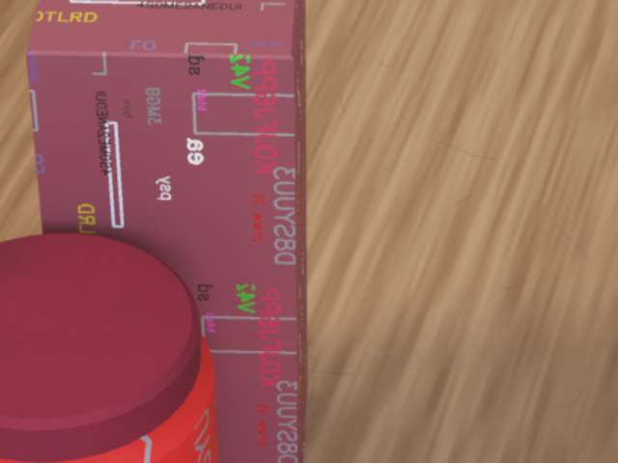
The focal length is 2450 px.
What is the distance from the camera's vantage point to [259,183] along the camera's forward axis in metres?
0.662

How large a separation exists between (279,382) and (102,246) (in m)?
0.078

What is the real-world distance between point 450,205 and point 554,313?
0.225 feet

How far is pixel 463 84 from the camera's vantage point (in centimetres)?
94.8

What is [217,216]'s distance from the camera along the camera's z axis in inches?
26.38

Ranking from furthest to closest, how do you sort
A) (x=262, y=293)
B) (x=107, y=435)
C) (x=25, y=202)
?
(x=25, y=202) → (x=262, y=293) → (x=107, y=435)

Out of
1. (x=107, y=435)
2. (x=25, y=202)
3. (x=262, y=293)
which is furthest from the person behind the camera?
(x=25, y=202)

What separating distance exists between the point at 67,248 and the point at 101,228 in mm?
18

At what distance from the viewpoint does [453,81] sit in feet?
3.115

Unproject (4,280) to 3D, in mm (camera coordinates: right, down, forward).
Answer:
(-80, 13, 648)

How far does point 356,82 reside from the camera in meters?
0.949

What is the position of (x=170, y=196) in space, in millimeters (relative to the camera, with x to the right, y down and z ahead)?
(-38, -10, 666)

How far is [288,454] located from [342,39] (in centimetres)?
28.5

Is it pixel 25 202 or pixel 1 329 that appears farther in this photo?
pixel 25 202

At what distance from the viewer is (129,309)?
0.639 metres

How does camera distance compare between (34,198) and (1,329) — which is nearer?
(1,329)

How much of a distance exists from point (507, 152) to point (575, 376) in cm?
12.5

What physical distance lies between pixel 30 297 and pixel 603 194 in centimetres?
31.1

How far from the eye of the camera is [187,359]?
24.64 inches

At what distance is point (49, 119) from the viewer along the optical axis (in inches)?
25.64

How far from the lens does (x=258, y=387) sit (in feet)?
2.327

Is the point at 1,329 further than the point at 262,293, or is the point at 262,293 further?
the point at 262,293

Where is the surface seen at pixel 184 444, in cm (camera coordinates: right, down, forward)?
(-3.2, 5.5, 63.1)
